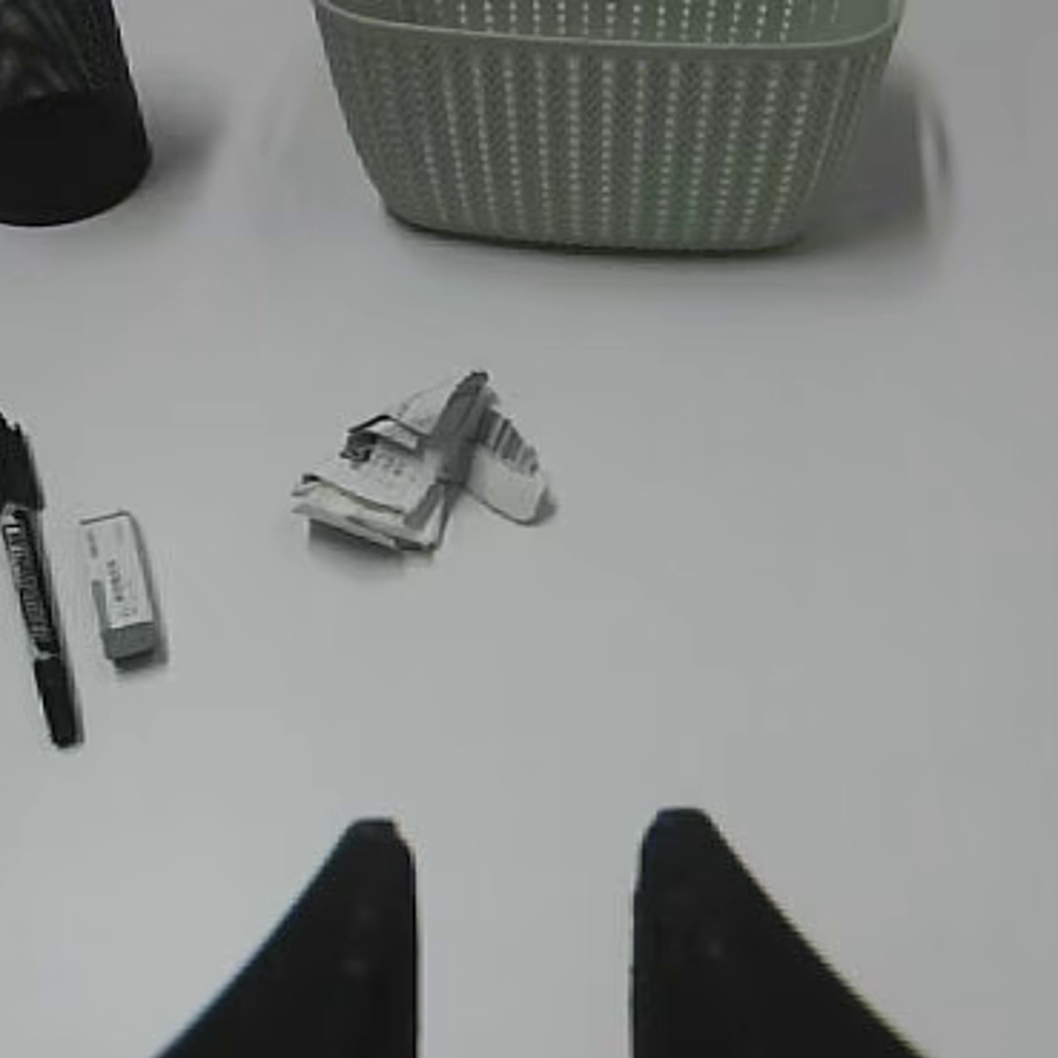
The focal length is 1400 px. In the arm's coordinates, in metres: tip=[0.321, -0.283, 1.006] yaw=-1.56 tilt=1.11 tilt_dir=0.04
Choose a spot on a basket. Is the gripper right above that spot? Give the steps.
Basket: pixel (600, 130)
Going straight down, the gripper lands: below the picture
Offset right in the picture ≈ 0.020 m
Offset up in the picture ≈ 0.367 m
Picture right, in the arm's axes = (cos(yaw), sin(yaw)) = (cos(-1.56), sin(-1.56)) = (0.011, -1.000)
Picture up, in the arm's axes = (-sin(yaw), cos(yaw)) = (1.000, 0.011)
Move = offset right × picture right + offset up × picture up = 0.020 × (0.011, -1.000) + 0.367 × (1.000, 0.011) = (0.367, -0.016) m
Target = tip + move = (0.321, -0.283) + (0.367, -0.016) = (0.688, -0.299) m
Distance to move = √(0.367² + (-0.016)²) = 0.367 m
Lined up (within 0.02 m)? 0.367 ≥ 0.02, so no
